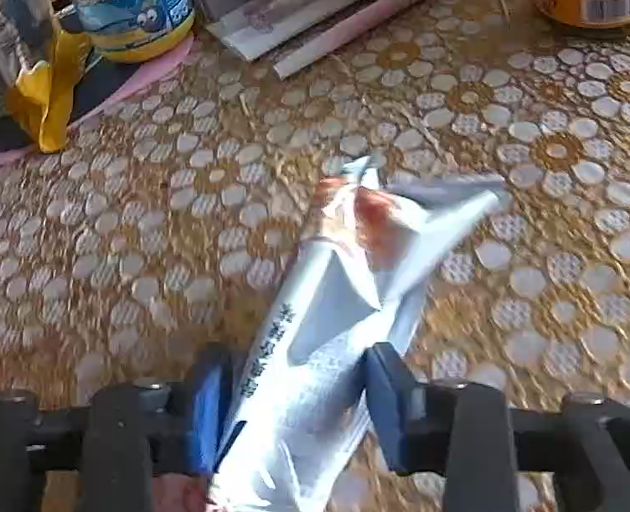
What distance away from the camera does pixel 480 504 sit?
64 mm

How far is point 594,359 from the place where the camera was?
0.160m

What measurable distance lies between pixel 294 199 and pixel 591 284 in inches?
4.24

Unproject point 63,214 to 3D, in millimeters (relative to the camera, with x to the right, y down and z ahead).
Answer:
(-110, -17, 259)

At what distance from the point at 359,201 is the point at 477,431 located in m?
0.070

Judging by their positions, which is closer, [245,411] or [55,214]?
[245,411]

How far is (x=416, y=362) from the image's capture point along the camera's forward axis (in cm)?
17.6

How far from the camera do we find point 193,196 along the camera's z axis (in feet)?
0.795

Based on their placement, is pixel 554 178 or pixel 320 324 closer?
pixel 320 324

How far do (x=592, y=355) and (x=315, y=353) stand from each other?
8.5 cm

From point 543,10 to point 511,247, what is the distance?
12.4 cm

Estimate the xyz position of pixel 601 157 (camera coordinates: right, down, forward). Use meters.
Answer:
(0.099, -0.033, 0.200)

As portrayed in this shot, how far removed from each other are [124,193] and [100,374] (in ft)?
0.280

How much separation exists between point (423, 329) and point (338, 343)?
0.059m

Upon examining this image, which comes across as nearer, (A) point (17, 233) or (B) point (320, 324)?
(B) point (320, 324)

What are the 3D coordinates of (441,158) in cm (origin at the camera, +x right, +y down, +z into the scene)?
(4.6, -3.4, 22.0)

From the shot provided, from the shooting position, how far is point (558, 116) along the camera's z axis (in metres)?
0.217

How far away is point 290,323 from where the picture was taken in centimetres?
12.5

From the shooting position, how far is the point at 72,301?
0.741ft

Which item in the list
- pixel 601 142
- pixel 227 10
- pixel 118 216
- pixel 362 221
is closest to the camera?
pixel 362 221

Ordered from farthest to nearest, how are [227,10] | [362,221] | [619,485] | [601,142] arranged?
1. [227,10]
2. [601,142]
3. [362,221]
4. [619,485]

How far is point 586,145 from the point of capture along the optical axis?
20.5 centimetres

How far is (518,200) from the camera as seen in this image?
0.200 meters
